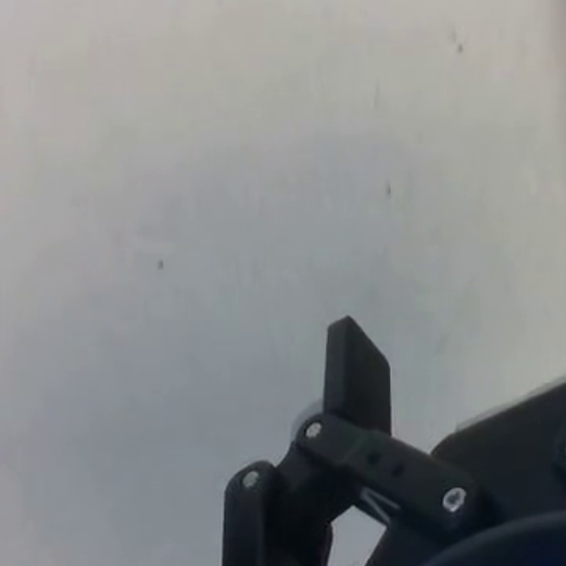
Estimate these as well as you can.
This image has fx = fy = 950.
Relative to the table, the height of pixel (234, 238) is 0.0 cm.
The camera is 38.0 cm above the table.
